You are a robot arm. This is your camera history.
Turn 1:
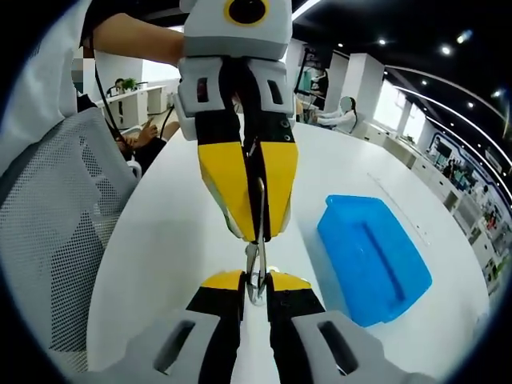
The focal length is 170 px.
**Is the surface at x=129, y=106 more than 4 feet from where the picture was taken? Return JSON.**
{"estimate": true}

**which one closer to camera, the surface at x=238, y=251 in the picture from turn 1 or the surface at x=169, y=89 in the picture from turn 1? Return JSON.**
{"estimate": "surface at x=238, y=251 in the picture from turn 1"}

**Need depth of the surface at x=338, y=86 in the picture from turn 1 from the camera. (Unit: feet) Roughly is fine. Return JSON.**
{"estimate_ft": 12}

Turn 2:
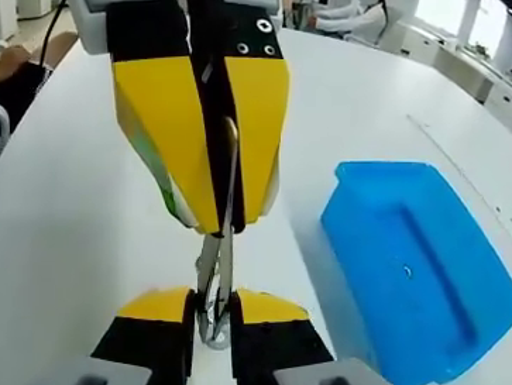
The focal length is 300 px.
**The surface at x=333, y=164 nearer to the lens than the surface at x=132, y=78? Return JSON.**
{"estimate": false}

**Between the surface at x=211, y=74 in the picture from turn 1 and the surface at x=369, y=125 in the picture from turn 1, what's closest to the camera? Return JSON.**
{"estimate": "surface at x=211, y=74 in the picture from turn 1"}

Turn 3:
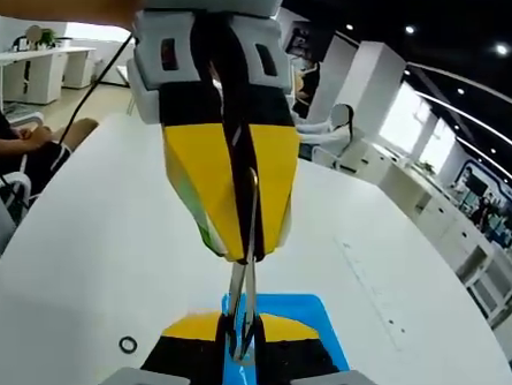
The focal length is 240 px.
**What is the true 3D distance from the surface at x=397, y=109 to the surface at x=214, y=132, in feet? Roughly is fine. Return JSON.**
{"estimate_ft": 18}

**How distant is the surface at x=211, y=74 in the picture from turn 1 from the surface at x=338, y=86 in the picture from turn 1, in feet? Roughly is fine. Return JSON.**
{"estimate_ft": 17}

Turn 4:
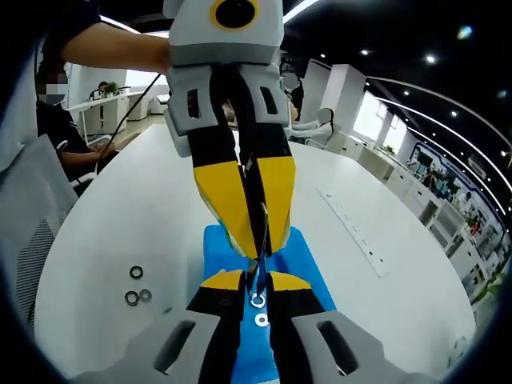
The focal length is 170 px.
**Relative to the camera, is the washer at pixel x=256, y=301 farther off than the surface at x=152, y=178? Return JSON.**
{"estimate": false}

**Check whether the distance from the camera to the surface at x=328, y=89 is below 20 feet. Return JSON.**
{"estimate": true}

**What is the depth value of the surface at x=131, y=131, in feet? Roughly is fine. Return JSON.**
{"estimate_ft": 8}

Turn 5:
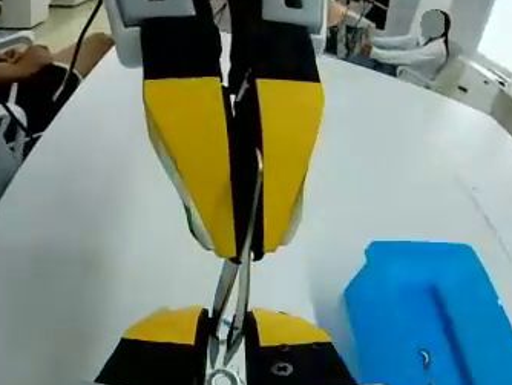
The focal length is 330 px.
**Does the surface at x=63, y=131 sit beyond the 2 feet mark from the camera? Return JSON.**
{"estimate": false}

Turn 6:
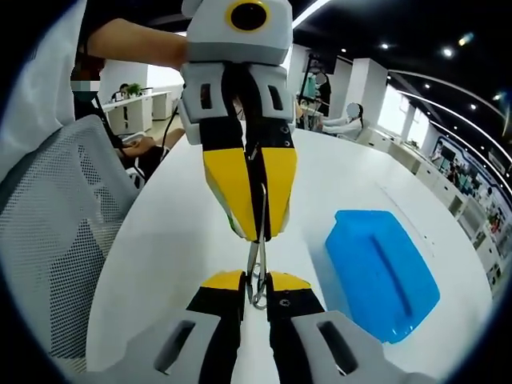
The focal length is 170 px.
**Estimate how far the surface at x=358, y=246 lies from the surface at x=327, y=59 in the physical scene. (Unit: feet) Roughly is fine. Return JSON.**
{"estimate_ft": 7}

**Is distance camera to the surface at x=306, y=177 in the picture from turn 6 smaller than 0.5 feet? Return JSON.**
{"estimate": false}

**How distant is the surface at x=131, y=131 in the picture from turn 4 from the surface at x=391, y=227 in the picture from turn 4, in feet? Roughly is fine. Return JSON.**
{"estimate_ft": 12}

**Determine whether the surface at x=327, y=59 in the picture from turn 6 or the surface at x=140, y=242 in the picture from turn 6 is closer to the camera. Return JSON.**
{"estimate": "surface at x=140, y=242 in the picture from turn 6"}

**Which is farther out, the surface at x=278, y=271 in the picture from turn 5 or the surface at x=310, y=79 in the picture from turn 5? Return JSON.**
{"estimate": "surface at x=278, y=271 in the picture from turn 5"}

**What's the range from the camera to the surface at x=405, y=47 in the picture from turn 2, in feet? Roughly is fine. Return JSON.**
{"estimate_ft": 10}

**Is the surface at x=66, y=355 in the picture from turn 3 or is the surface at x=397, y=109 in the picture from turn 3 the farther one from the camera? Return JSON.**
{"estimate": "surface at x=397, y=109 in the picture from turn 3"}

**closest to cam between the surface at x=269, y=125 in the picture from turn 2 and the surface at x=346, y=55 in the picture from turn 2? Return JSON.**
{"estimate": "surface at x=269, y=125 in the picture from turn 2"}

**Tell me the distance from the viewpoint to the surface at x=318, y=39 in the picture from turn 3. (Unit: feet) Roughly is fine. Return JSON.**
{"estimate_ft": 5}

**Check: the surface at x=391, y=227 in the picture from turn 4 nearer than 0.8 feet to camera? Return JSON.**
{"estimate": false}

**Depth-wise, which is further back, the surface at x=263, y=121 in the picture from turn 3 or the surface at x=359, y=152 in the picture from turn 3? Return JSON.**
{"estimate": "surface at x=359, y=152 in the picture from turn 3"}

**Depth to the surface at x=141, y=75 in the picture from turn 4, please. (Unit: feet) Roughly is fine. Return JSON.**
{"estimate_ft": 9}

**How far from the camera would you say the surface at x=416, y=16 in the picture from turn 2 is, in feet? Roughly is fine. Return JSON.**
{"estimate_ft": 12}

